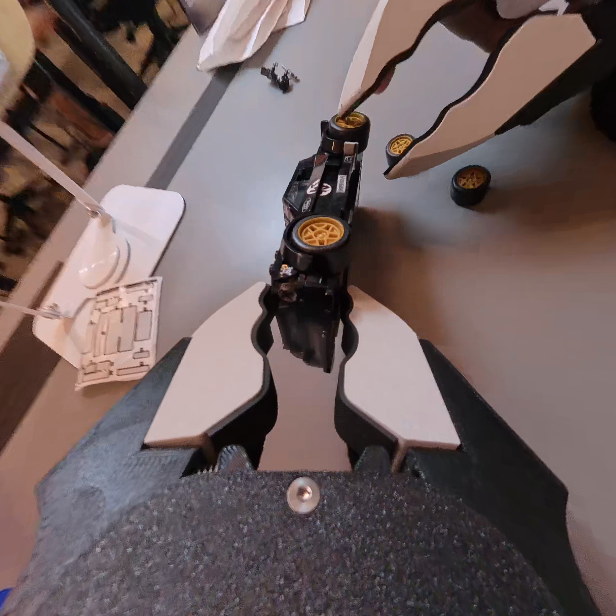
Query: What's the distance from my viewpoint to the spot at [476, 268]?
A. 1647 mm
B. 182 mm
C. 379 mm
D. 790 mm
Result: B
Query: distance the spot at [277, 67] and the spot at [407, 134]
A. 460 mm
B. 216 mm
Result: B
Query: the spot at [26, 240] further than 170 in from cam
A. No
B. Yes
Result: A
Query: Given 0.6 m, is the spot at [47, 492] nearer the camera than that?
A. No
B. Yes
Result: B
